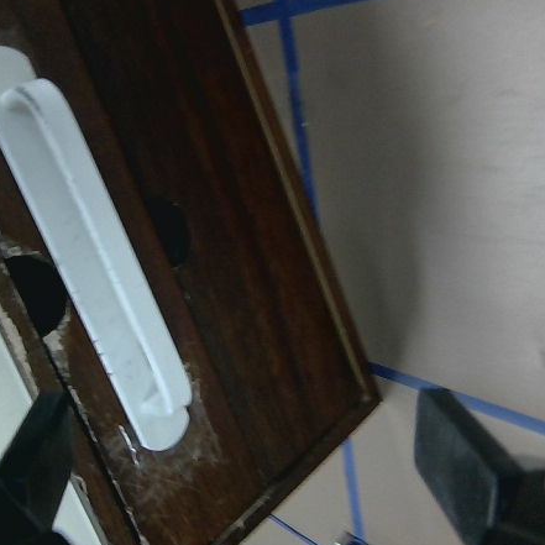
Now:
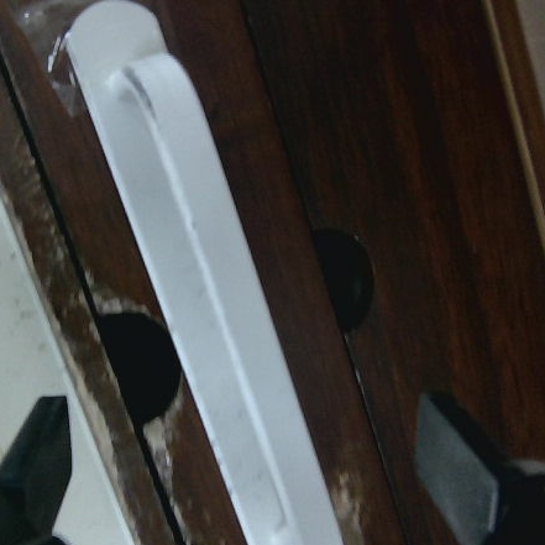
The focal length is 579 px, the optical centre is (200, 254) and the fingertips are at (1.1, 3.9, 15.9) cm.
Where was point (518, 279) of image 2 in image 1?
[280, 230]
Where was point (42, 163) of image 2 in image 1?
out of view
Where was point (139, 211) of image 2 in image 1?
[28, 183]
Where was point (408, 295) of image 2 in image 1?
[213, 241]
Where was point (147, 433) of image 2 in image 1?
[47, 340]
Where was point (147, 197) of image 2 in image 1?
[33, 174]
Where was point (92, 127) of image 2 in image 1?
out of view
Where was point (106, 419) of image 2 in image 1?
[19, 330]
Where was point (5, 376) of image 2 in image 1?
out of view
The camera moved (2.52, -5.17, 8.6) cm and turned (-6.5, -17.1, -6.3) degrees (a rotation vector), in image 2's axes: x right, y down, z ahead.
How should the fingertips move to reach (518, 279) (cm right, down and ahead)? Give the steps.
Same point in image 1: (280, 230)
Lens distortion: small
Without the rotation = (280, 230) rotated by (6.5, 17.1, 6.3) degrees = (478, 178)
Shift in y = 178 − 279 = -101 px
Pixels from centre = 178 − 254 = -76 px
Depth = (focal length × move down − pixels from centre × move ahead) ÷ shift = (579 × (-5.17) − (-76) × 8.6) ÷ (-101) = (-2993.43 − (-653.6)) ÷ (-101) = -2339.83 ÷ (-101) = 23.2 cm
Right of the camera = (x − centre x) × depth ÷ focal length = (518 − 200) × 23.2 ÷ 579 = 12.7 cm
Down from the camera = (y − centre y) × depth ÷ focal length = (279 − 254) × 23.2 ÷ 579 = 1.0 cm
From the fingertips = (right, down, depth) − fingertips = (12.7, 1.0, 23.2) − (1.1, 3.9, 15.9) = (11.6, -2.9, 7.3) cm
Is that point where the fingertips would close? no
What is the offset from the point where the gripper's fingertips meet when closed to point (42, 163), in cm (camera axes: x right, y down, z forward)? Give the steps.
Same point in image 1: out of view, so can't triangulate
Depth by eye ≈ 16.9 cm
Right of the camera = (x − centre x) × depth ÷ focal length = (42 − 200) × 16.9 ÷ 579 = -4.6 cm
Down from the camera = (y − centre y) × depth ÷ focal length = (163 − 254) × 16.9 ÷ 579 = -2.7 cm
From the fingertips = (right, down, depth) − fingertips = (-4.6, -2.7, 16.9) − (1.1, 3.9, 15.9) = (-5.7, -6.6, 1.0) cm
Is that point where the fingertips would close? no
